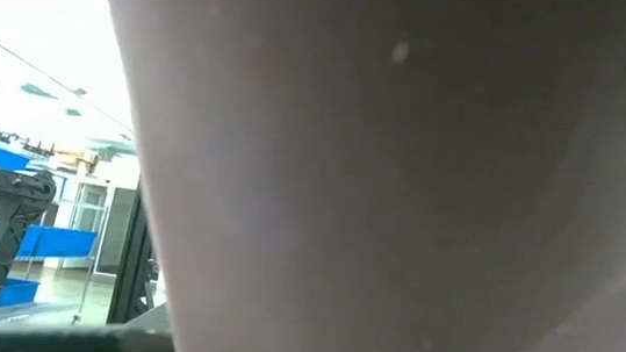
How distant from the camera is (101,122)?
116.82 inches

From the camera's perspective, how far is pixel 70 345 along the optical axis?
1.38 inches

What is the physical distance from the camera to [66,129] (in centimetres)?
287.3

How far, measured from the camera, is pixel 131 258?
620 millimetres

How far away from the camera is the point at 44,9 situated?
2166 millimetres

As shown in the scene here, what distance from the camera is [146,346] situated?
39 millimetres

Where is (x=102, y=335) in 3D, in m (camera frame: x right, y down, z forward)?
(-0.020, 0.015, 0.035)

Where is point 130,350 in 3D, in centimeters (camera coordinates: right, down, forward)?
(-1.8, 1.7, 3.7)

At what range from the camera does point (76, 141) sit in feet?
9.549

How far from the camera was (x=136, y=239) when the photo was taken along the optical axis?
0.626 metres

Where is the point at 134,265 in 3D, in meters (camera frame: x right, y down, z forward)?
(-0.293, 0.147, 0.620)

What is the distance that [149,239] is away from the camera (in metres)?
0.638
